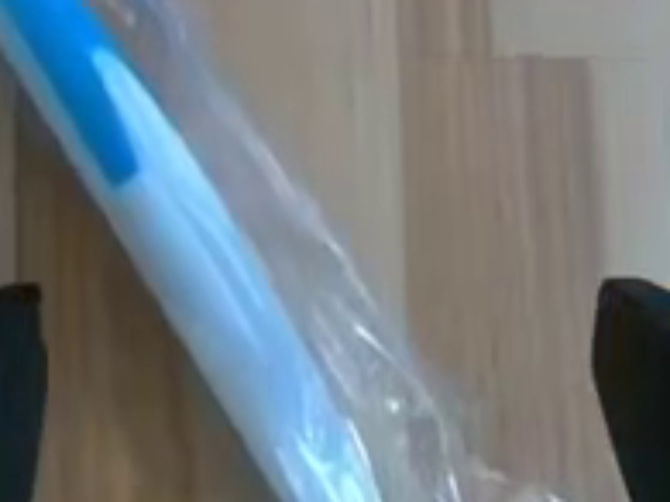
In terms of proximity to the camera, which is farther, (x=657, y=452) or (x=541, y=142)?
(x=541, y=142)

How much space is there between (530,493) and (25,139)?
2.73 inches

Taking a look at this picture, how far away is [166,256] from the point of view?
0.343ft

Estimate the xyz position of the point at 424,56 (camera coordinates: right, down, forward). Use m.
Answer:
(0.010, -0.022, 0.124)

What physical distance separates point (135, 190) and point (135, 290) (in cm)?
1.3

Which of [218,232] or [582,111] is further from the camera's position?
[582,111]

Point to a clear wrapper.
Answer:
(77,101)

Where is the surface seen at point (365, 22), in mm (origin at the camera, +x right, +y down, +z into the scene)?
(3, -25, 121)

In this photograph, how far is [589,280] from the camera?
13.4cm

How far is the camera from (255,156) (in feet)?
0.381

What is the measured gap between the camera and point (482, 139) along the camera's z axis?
5.01 inches

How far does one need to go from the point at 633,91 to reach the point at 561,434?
0.136 feet

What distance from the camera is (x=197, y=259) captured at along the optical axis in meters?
0.105

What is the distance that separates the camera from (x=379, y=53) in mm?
121

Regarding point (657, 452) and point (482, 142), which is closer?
point (657, 452)

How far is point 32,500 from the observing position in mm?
101

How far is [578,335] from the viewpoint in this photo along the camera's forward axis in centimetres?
13.4
